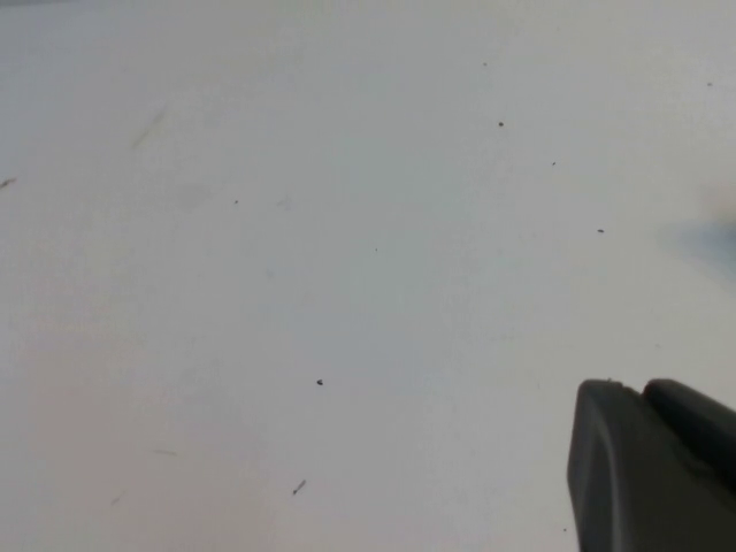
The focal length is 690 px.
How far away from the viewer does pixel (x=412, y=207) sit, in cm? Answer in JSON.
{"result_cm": 36.6}
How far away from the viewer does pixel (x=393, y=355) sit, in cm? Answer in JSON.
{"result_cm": 29.6}
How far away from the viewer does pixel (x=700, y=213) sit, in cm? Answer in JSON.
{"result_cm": 33.1}
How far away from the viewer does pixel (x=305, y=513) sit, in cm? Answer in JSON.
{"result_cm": 24.9}
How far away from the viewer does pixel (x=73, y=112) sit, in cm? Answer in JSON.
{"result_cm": 48.3}
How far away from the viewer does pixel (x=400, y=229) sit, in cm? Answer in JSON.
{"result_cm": 35.4}
